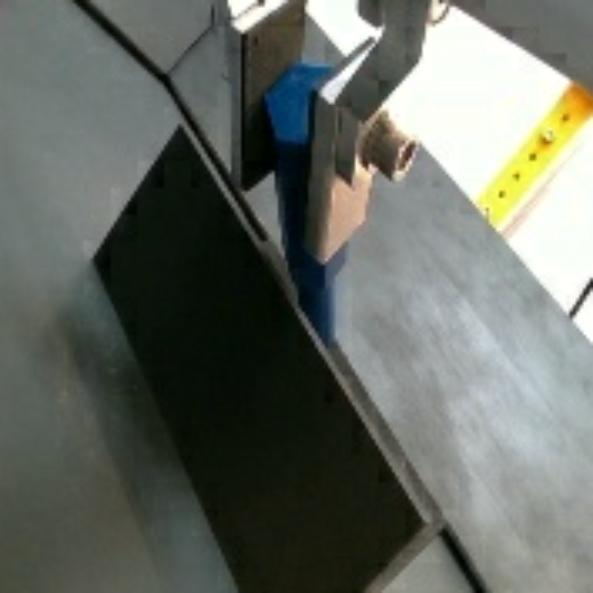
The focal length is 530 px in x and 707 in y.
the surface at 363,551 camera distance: 128 mm
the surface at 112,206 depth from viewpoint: 224 mm
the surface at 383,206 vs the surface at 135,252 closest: the surface at 135,252
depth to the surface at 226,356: 153 mm
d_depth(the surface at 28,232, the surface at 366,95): 48 mm
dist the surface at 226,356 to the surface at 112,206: 103 mm
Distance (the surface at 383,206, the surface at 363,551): 361 mm
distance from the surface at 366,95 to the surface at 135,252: 96 mm
